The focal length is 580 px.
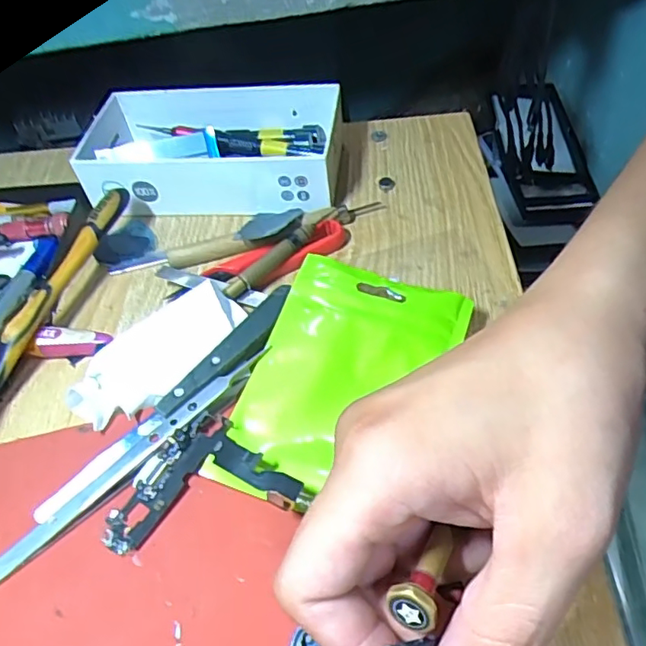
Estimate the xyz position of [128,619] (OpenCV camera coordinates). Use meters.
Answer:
(-0.069, 0.106, 0.205)

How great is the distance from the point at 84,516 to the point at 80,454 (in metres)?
0.030

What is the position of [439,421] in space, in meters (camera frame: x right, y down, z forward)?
(0.031, 0.027, 0.156)

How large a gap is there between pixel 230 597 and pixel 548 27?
51.8cm

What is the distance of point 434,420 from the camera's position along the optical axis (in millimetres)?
156

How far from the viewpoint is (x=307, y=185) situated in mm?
332

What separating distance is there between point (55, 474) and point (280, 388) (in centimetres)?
10.2

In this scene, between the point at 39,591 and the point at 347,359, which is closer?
the point at 39,591

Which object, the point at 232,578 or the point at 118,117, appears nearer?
the point at 232,578

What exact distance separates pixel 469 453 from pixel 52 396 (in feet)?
0.726

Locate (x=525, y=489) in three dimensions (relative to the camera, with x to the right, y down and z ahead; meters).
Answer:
(0.053, 0.043, 0.150)

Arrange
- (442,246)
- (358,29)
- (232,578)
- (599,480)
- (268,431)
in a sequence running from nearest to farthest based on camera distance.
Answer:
1. (599,480)
2. (232,578)
3. (268,431)
4. (442,246)
5. (358,29)

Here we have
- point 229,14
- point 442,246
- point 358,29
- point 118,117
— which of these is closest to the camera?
point 442,246

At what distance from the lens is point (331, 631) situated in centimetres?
16.1

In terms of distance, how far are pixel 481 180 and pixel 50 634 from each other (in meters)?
0.312

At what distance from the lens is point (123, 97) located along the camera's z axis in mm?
389

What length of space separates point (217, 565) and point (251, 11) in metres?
0.457

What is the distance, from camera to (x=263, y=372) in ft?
0.845

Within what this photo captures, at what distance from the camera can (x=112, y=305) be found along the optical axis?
0.319 metres

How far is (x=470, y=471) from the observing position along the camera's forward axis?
0.151 m

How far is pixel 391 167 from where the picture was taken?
0.367 meters

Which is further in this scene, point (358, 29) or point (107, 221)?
point (358, 29)

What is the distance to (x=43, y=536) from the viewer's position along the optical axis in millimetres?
223
